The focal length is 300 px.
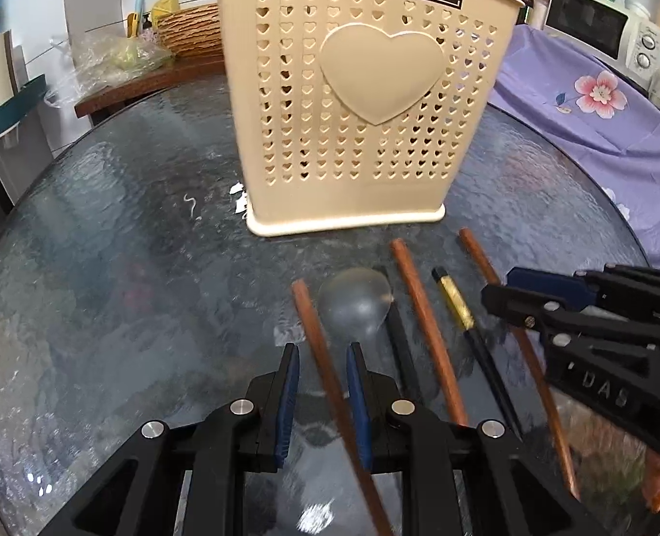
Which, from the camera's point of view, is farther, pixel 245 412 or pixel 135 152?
pixel 135 152

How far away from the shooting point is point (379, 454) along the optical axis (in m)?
0.063

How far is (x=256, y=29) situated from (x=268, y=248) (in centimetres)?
12.0

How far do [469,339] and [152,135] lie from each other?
35.8 cm

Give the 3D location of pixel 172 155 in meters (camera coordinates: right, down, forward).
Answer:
(-0.149, -0.108, 0.239)

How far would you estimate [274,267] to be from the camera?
0.539 feet

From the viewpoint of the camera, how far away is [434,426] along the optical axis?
0.067 m

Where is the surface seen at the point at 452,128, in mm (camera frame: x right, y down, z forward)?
(67, -76, 139)

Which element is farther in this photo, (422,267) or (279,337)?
(422,267)

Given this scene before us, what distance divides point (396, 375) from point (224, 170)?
0.650ft

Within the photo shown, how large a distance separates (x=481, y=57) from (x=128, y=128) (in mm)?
394

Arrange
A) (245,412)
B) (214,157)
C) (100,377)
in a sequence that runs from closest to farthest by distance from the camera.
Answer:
(245,412) → (100,377) → (214,157)

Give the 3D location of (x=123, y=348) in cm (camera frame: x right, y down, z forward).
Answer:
(-10.9, 4.2, 12.4)

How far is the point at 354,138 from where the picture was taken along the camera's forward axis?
5.40 inches

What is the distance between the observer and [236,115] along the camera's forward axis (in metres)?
0.117

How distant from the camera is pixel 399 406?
0.076 m

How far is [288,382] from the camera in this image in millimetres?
94

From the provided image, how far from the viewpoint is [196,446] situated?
0.196ft

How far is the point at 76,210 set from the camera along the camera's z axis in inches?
7.46

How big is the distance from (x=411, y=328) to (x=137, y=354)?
0.142 meters

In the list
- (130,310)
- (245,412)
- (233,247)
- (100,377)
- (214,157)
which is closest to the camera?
(245,412)

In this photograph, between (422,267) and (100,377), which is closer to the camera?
(100,377)

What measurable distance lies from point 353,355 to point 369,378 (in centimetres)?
1.7
